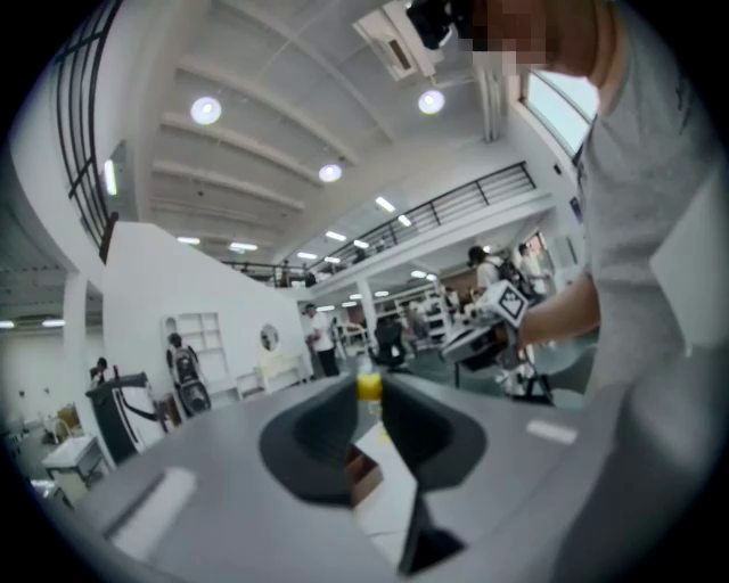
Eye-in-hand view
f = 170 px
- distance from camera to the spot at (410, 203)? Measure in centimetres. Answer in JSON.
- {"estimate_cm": 417.2}
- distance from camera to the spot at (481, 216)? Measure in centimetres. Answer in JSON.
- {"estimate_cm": 306.0}
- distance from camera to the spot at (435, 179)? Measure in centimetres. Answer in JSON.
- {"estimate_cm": 375.4}
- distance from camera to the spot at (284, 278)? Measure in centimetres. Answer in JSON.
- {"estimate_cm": 582.8}
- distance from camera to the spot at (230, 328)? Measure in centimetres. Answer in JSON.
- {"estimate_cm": 261.1}
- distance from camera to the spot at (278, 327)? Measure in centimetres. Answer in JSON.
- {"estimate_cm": 351.4}
